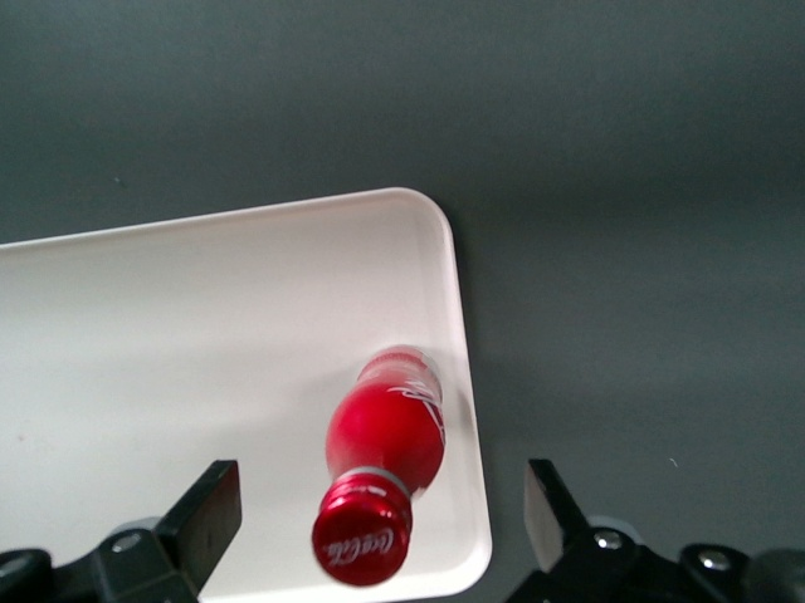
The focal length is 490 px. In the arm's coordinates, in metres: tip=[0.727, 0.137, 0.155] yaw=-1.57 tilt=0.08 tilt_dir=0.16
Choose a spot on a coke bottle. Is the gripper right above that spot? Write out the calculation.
Coke bottle: pixel (379, 452)
Going straight down, the gripper lands at: (378, 468)
Error right in the image ≈ -0.001 m
Error up in the image ≈ 0.000 m
Image right, in the arm's axes = (cos(yaw), sin(yaw)) = (cos(-1.57), sin(-1.57)) = (0.001, -1.000)
Image up, in the arm's axes = (-sin(yaw), cos(yaw)) = (1.000, 0.001)
Move = error right × image right + error up × image up = -0.001 × (0.001, -1.000) + 0.000 × (1.000, 0.001) = (0.000, 0.001) m
New position = tip + move = (0.727, 0.137) + (0.000, 0.001) = (0.727, 0.138) m
Distance to move = √(0.000² + 0.001²) = 0.001 m
Lined up (within 0.02 m)? 0.001 < 0.02, so yes
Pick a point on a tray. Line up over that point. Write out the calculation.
Tray: pixel (190, 328)
Going straight down, the gripper lands at: (378, 468)
Error right in the image ≈ -0.137 m
Error up in the image ≈ 0.030 m
Image right, in the arm's axes = (cos(yaw), sin(yaw)) = (cos(-1.57), sin(-1.57)) = (0.001, -1.000)
Image up, in the arm's axes = (-sin(yaw), cos(yaw)) = (1.000, 0.001)
Move = error right × image right + error up × image up = -0.137 × (0.001, -1.000) + 0.030 × (1.000, 0.001) = (0.030, 0.137) m
New position = tip + move = (0.727, 0.137) + (0.030, 0.137) = (0.757, 0.274) m
Distance to move = √(0.030² + 0.137²) = 0.140 m
Lined up to begin with (within 0.02 m)? 0.140 ≥ 0.02, so no
